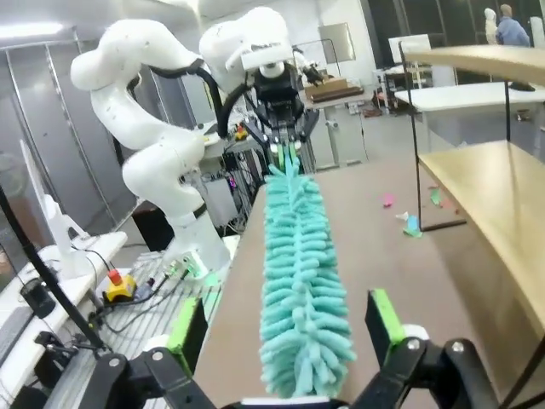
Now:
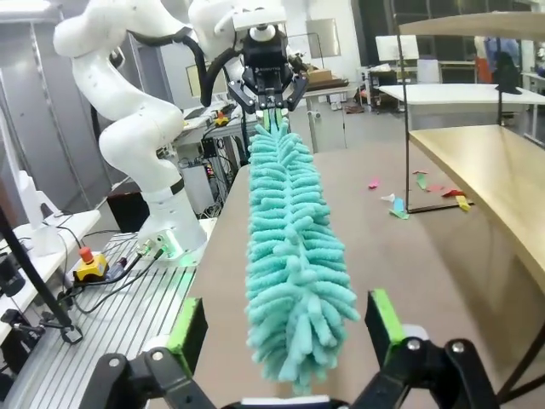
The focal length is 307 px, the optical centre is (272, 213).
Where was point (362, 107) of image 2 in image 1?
[380, 110]
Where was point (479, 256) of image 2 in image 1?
[487, 273]
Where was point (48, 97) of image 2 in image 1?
[69, 118]
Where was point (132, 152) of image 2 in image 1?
[154, 181]
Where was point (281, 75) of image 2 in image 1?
[292, 108]
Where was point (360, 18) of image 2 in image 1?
[372, 20]
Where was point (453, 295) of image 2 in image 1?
[460, 314]
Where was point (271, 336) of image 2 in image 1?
[281, 374]
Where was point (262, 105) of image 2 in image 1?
[276, 139]
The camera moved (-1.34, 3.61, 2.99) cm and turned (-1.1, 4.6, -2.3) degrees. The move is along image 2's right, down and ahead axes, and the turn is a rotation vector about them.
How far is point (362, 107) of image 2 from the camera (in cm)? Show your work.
Match in image 1: (380, 110)
Lens distortion: too large to triangulate
Depth by eye: about 509.1 cm
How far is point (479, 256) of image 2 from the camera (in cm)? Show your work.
Match in image 1: (487, 273)
Lens distortion: too large to triangulate
Depth by eye: about 40.9 cm
